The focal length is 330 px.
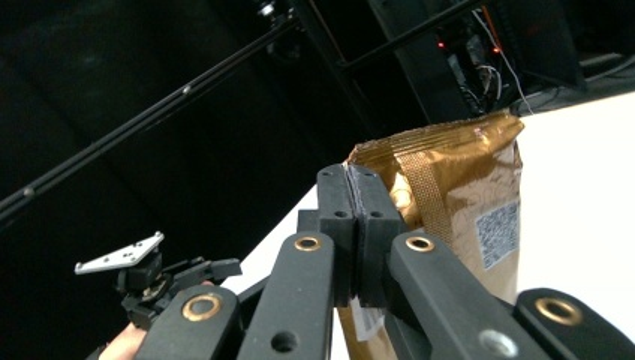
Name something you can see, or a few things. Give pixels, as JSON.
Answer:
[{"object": "pouch", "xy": [463, 195]}]

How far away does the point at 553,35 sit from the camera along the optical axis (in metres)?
1.416

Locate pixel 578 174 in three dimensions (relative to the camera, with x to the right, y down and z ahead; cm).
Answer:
(26.7, -0.5, 32.9)

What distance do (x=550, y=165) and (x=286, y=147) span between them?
124.1 cm

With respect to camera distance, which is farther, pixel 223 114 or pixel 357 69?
pixel 357 69

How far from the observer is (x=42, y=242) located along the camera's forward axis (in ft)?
3.323

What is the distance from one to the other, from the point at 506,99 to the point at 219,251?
1736 mm

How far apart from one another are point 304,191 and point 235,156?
0.373 metres

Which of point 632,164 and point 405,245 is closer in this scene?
point 405,245

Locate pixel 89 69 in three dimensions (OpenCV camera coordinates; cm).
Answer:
(-77.9, -37.6, 110.4)

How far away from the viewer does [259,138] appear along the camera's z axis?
145.5 cm

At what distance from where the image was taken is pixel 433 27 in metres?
1.154

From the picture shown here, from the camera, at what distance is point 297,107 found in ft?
5.145

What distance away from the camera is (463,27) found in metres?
1.835

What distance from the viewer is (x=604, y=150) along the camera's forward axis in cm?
33.4

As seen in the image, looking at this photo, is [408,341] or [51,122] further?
[51,122]

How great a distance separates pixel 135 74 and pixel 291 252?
1352 mm

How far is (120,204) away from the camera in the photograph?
1138mm
